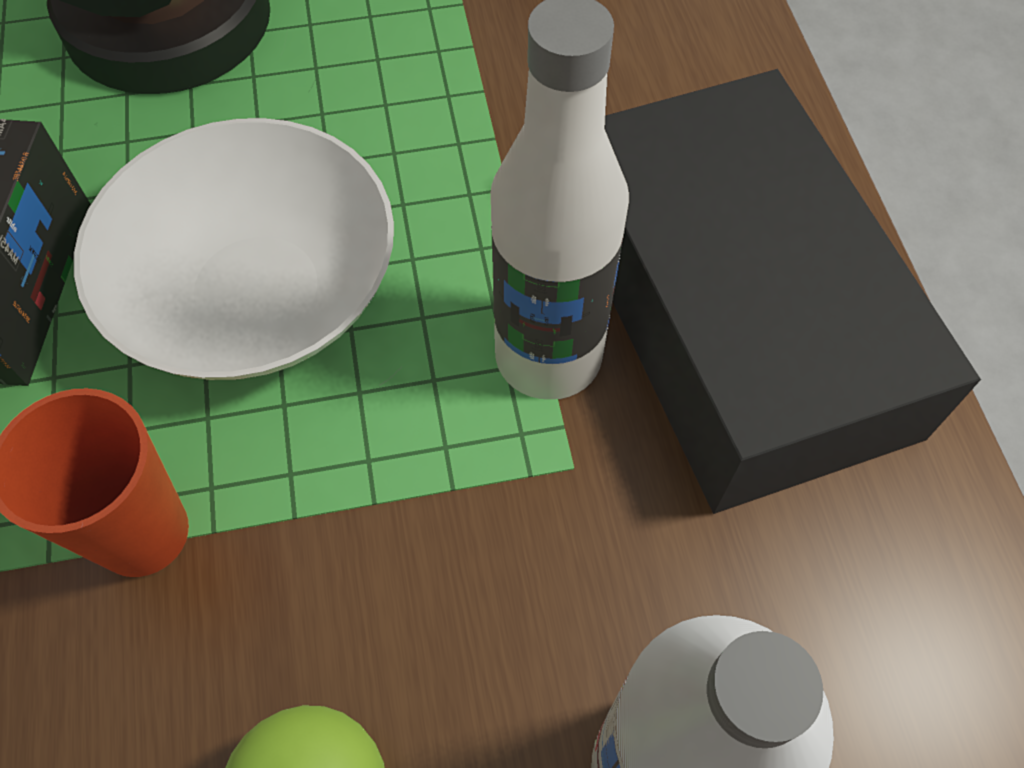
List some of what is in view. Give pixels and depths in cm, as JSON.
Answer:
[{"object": "bowl", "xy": [234, 248], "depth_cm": 57.5}, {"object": "cup", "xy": [84, 475], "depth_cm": 47.1}]

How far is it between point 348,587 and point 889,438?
28.2 centimetres

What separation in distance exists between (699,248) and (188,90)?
0.359 m

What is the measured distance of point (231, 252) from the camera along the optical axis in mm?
574

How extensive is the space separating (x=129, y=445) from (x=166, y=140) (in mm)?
190

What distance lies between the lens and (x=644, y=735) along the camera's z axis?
313 millimetres

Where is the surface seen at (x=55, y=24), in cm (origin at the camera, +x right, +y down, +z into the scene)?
(-29.0, -22.8, 62.1)

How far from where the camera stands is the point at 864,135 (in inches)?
57.11

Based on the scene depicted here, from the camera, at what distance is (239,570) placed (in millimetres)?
490

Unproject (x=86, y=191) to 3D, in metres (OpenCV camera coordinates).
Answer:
(-0.261, -0.118, 0.600)

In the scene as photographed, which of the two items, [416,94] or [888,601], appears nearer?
[888,601]

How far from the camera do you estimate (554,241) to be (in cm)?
40.8

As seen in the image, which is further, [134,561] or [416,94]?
[416,94]

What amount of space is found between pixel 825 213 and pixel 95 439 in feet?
1.240

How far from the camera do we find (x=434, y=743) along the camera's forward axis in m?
0.452

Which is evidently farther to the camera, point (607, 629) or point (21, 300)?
point (21, 300)

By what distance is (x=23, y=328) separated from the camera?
0.526 metres

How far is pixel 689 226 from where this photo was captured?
19.79 inches
